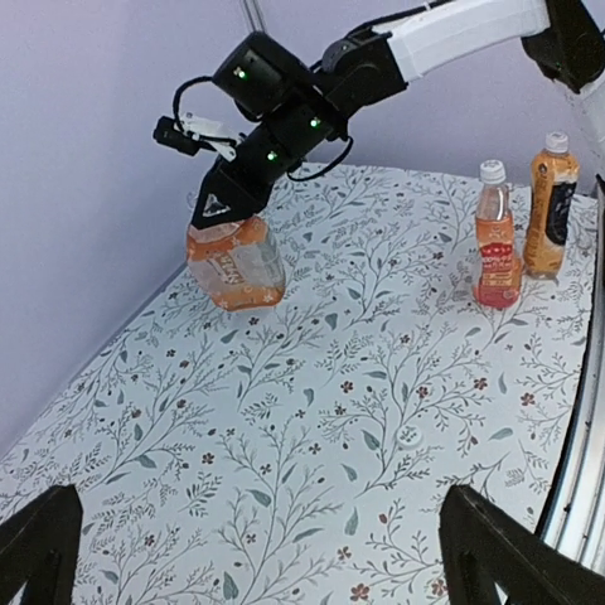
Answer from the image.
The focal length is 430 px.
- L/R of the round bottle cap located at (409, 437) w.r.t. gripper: right
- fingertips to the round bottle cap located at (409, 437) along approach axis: 10.8in
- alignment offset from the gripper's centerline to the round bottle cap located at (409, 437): 6.7in right and 9.8in down
